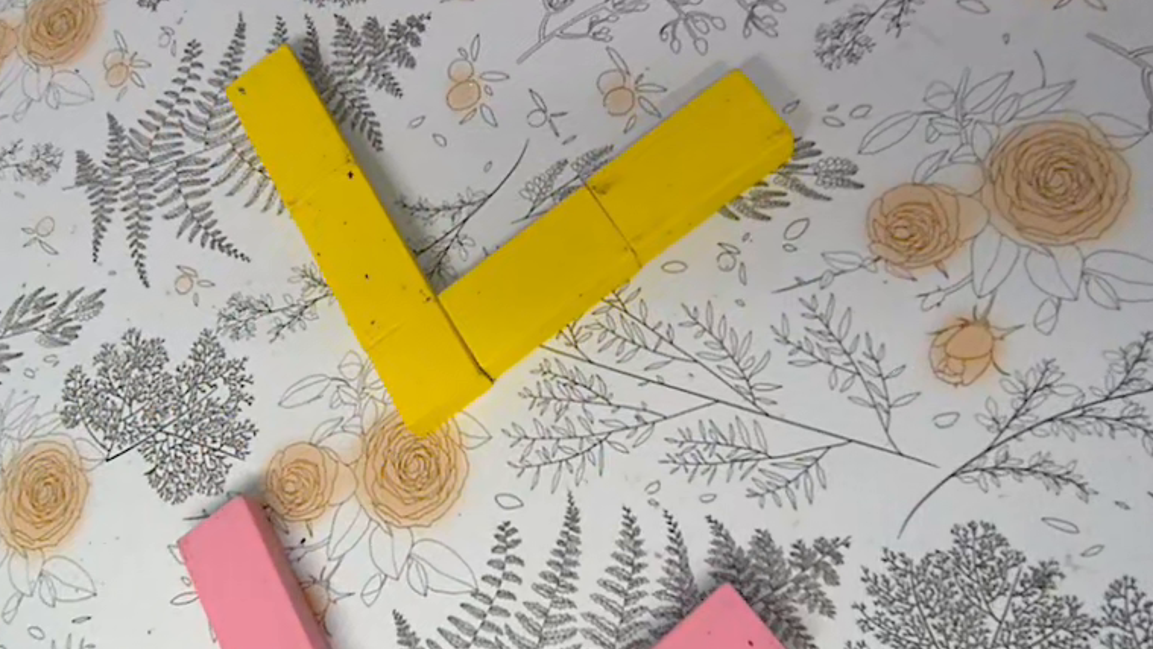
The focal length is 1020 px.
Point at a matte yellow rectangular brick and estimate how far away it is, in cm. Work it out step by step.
Pixel: (716, 145)
Edges: (613, 222), (771, 106)
Span in the image = sqrt((771 - 613)^2 + (222 - 106)^2) = 196 px
Real span: about 6.1 cm
Distance = focal length * real span / span in the image = 1020 * 6.1 / 196 = 31.7 cm
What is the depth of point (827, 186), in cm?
33.4
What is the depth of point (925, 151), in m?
0.327
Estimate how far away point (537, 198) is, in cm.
36.3
